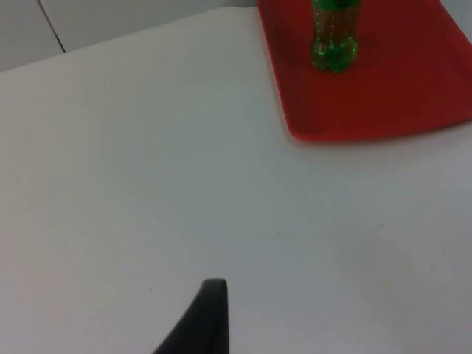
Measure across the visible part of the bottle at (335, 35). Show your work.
True size: about 5.3 cm
Edges: (313, 35), (355, 36)
Apparent size = sqrt((355 - 313)^2 + (36 - 35)^2) = 42 px
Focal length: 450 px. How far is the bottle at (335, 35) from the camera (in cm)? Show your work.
Depth = focal length * true size / apparent size = 450 * 5.3 / 42 = 56.8 cm
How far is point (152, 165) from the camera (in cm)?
55.0
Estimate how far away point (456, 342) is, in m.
0.382
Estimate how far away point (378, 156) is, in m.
0.515
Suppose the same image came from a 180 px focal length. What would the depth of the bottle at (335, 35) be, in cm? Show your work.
Depth = focal length * true size / apparent size = 180 * 5.3 / 42 = 22.7 cm
